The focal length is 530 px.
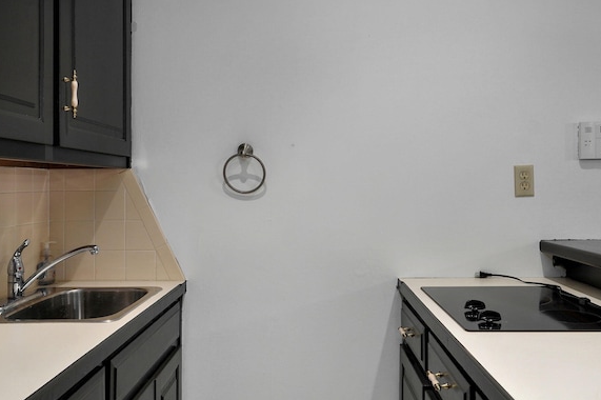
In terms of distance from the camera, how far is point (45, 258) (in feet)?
6.60

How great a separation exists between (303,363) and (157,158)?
3.27ft

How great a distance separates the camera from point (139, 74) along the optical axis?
211 centimetres

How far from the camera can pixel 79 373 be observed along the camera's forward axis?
44.7 inches

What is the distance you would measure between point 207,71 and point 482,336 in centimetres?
142

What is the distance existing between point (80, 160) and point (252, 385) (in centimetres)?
110

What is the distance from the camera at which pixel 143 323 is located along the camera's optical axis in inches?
62.4

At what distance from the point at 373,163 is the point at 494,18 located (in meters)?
0.73

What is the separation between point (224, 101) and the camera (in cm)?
211

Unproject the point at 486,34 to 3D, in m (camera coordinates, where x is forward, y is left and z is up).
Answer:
(2.08, -0.73, 0.65)

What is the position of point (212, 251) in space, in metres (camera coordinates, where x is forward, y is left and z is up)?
(2.11, 0.35, -0.20)

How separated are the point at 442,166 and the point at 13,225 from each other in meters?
1.58

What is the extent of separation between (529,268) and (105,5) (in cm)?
183

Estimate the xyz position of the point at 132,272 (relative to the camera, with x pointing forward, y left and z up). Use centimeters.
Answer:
(210, 66, -28)

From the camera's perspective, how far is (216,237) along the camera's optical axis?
211cm

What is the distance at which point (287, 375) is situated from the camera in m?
2.12

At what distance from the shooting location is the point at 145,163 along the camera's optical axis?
83.1 inches

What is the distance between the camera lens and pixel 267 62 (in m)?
2.10
